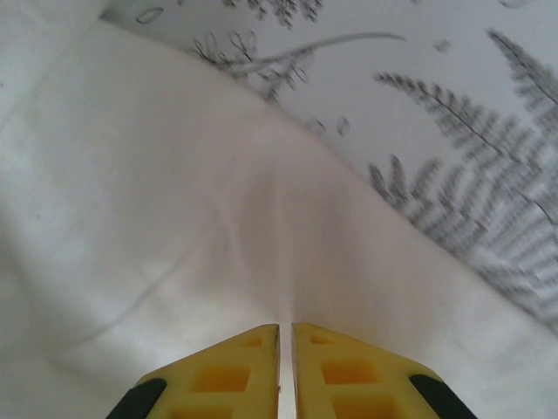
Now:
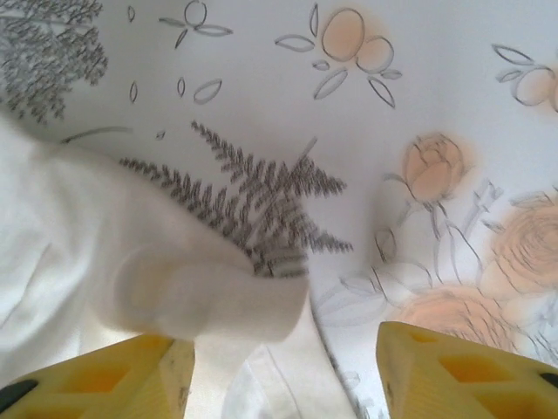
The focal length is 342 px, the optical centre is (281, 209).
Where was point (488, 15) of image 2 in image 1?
out of view
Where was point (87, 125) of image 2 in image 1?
[346, 29]
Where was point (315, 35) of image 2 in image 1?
out of view
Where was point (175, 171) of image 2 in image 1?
[449, 92]
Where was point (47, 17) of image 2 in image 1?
out of view
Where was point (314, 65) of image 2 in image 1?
out of view
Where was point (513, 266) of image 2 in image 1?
out of view
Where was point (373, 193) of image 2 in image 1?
out of view
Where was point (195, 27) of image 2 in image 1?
out of view
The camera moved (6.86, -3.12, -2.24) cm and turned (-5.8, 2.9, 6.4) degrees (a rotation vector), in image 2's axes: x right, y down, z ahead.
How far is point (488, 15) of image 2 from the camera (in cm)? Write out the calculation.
Match in image 1: out of view, so can't triangulate
Estimated depth ~ 8.5 cm
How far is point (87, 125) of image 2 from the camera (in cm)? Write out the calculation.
Match in image 1: (346, 29)
Lens distortion: small
With the camera's turn undone = (346, 29) rotated by (5.8, -2.9, -6.4) degrees = (308, -22)
Disparity in x = 308 - 87 = 221 px
Pixels from centre = 308 - 281 = 27 px
Depth = (focal length * move right - pixels from centre * move ahead) / disparity = (342 * 6.86 - 27 * (-2.24)) / 221 = (2346.12 - (-60.48)) / 221 = 2406.6 / 221 = 10.9 cm
